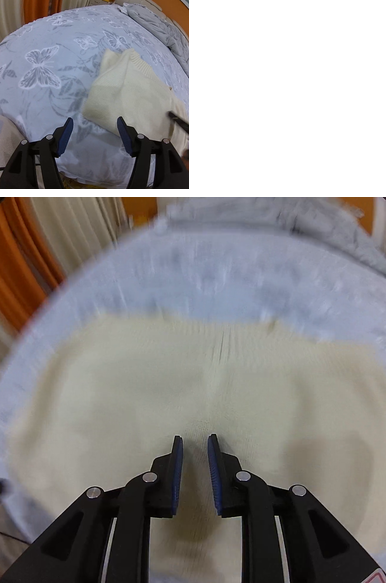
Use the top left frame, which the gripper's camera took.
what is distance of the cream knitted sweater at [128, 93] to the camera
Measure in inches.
About 7.5 inches from the camera.
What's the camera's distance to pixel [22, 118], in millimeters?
I'd estimate 129 millimeters.
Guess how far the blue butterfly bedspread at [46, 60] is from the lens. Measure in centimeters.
Approximately 18.9 centimeters.
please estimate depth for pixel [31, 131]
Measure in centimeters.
The depth is 12.7 centimeters.
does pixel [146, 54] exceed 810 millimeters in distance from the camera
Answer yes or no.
No.
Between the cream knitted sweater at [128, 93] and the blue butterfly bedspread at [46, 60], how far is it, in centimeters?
Close to 20.1 centimeters.
